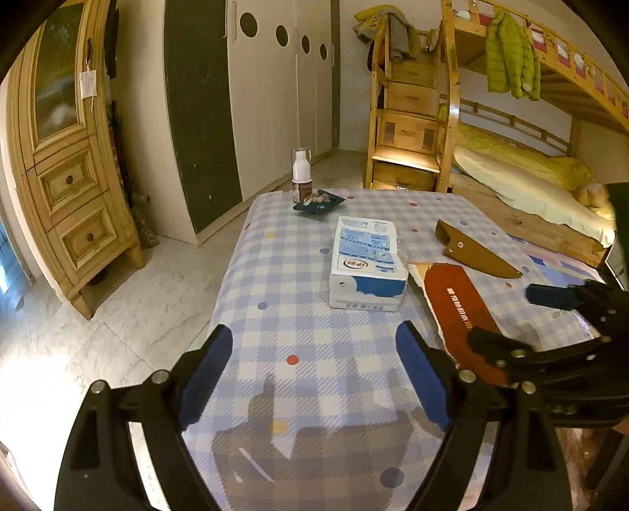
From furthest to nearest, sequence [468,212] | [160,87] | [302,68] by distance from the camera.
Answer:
[302,68], [160,87], [468,212]

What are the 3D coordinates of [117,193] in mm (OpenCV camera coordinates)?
(-799, -295, 713)

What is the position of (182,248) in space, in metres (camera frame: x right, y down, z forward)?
(-0.645, -0.086, 1.065)

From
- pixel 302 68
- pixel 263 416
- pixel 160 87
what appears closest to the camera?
pixel 263 416

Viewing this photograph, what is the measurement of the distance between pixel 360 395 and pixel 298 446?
0.057 metres

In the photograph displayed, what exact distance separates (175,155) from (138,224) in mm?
471

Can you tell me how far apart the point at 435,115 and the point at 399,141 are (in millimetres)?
512

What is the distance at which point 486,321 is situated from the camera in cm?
18.5

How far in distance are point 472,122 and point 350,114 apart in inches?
54.18

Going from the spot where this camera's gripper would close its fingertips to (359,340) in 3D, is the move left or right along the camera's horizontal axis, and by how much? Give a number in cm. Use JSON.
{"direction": "right", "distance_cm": 3.8}

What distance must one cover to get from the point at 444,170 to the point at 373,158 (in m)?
0.414

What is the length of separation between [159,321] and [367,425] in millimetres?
830

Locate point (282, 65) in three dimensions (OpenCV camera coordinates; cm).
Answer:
(-20.3, -130.7, 117.2)

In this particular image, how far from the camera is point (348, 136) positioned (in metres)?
2.491

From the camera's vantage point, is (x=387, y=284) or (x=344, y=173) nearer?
(x=387, y=284)

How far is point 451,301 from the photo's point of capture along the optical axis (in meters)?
0.202

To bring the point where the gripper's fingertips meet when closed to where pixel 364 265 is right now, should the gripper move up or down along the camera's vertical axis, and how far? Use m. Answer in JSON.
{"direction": "up", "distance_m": 0.035}

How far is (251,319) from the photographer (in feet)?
0.690

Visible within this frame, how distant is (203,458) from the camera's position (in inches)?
4.44

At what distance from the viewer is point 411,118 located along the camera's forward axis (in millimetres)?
1304

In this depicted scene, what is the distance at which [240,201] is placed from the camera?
128.3 cm

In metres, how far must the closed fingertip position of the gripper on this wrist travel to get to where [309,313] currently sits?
0.084

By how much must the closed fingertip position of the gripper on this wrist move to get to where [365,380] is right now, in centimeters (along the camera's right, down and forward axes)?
(3.8, 4.9, 3.0)

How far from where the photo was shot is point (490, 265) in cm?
25.3

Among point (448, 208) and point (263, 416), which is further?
point (448, 208)

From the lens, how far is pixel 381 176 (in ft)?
4.715

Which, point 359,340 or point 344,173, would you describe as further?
point 344,173
